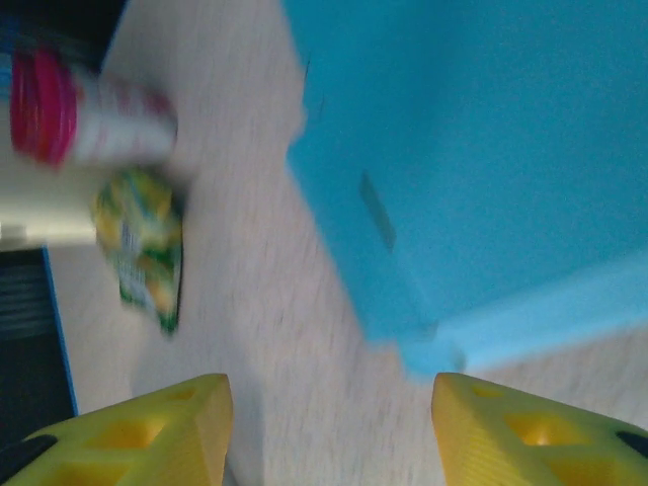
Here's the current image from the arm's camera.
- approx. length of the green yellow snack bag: 16 cm
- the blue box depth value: 18 cm
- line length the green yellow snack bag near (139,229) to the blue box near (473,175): 27 cm
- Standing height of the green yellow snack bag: 6 cm
